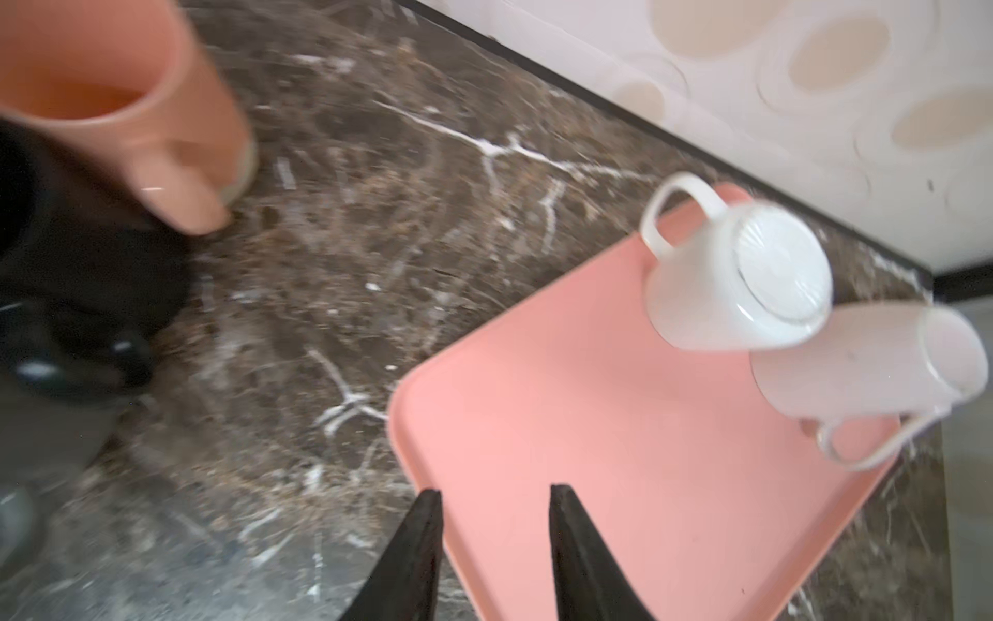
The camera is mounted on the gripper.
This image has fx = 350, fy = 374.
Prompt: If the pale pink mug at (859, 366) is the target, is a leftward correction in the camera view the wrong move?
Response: yes

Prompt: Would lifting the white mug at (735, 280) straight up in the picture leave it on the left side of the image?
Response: no

